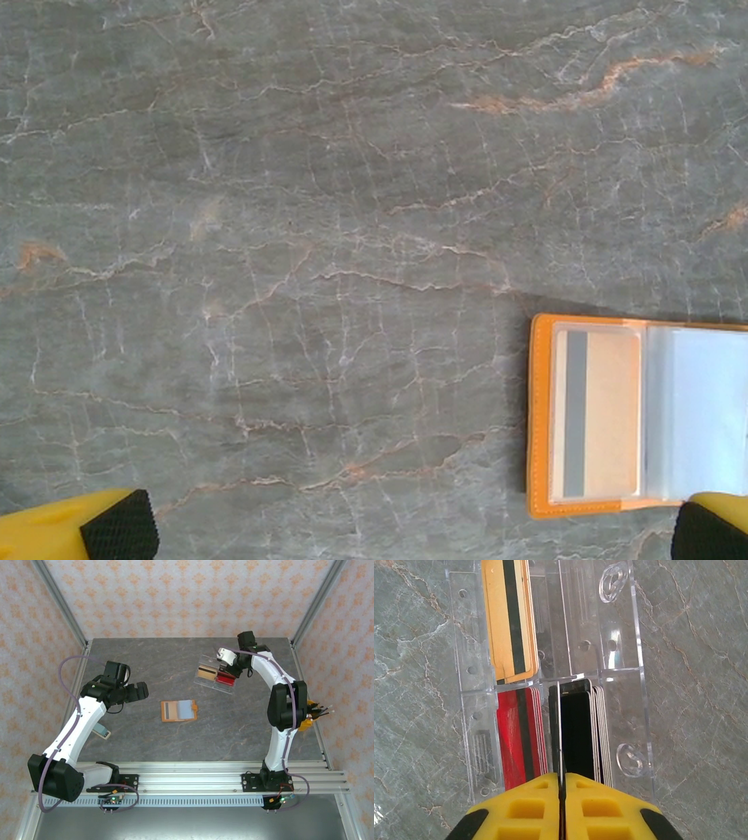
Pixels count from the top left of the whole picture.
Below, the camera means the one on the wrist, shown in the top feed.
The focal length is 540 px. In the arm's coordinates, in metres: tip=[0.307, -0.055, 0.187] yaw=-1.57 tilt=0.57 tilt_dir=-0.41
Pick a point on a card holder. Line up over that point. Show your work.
Card holder: at (645, 416)
Going straight down, the gripper lands at: (330, 413)
Gap right in the image ≈ 0.169 m
Gap up in the image ≈ -0.007 m
Image right, in the arm's axes = (cos(yaw), sin(yaw)) = (cos(-1.57), sin(-1.57)) = (0.001, -1.000)
Image up, in the arm's axes = (-sin(yaw), cos(yaw)) = (1.000, 0.001)
Move = gap right × image right + gap up × image up = 0.169 × (0.001, -1.000) + (-0.007) × (1.000, 0.001) = (-0.007, -0.169) m
Target = tip + move = (0.307, -0.055) + (-0.007, -0.169) = (0.300, -0.224) m
Distance to move = √((-0.007)² + (-0.169)²) = 0.169 m
Lined up to begin with (within 0.02 m)? 0.169 ≥ 0.02, so no
